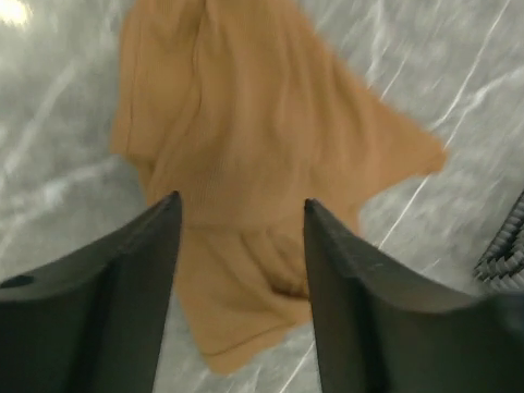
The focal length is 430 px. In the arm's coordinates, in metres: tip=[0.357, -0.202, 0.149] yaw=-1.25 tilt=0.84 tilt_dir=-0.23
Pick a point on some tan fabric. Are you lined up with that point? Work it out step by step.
Tan fabric: at (242, 115)
Spot straight below the gripper: (145, 149)
Error right in the image ~ 0.049 m
Error up in the image ~ 0.021 m
Image right, in the arm's axes = (cos(yaw), sin(yaw)) = (cos(-1.25), sin(-1.25)) = (0.315, -0.949)
Image up, in the arm's axes = (-sin(yaw), cos(yaw)) = (0.949, 0.315)
Move = error right * image right + error up * image up = 0.049 * (0.315, -0.949) + 0.021 * (0.949, 0.315) = (0.035, -0.040) m
New position = tip + move = (0.357, -0.202) + (0.035, -0.040) = (0.392, -0.242) m
Distance to move = sqrt(0.035**2 + (-0.040)**2) = 0.053 m
Lined up (within 0.02 m)? 0.053 >= 0.02, so no
